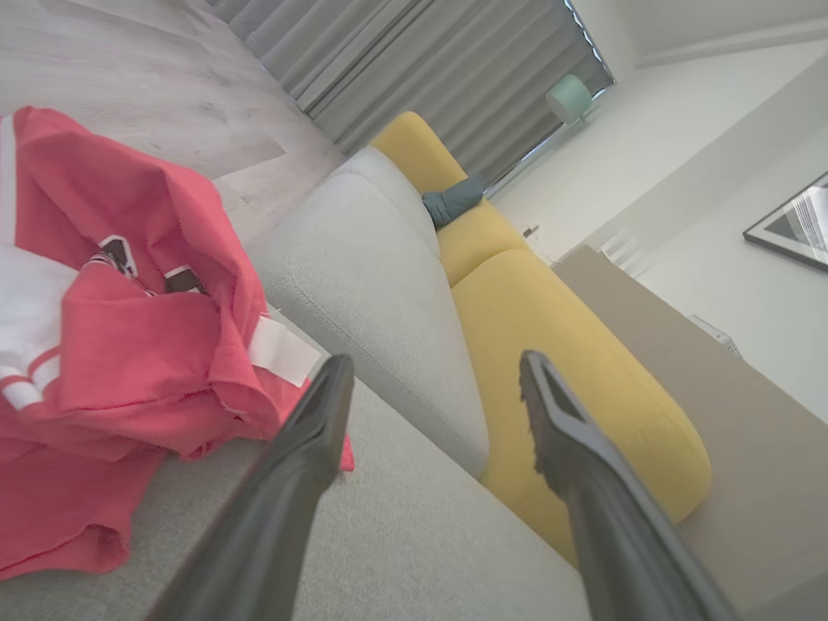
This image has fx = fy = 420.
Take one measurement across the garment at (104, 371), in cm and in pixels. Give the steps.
Physical size ≈ 19.4 cm
Edge pixels: (104, 137), (104, 571)
Size in the image = 571 − 137 = 434 px
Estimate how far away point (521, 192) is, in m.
3.094
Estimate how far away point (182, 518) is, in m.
0.227
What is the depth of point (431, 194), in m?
2.600
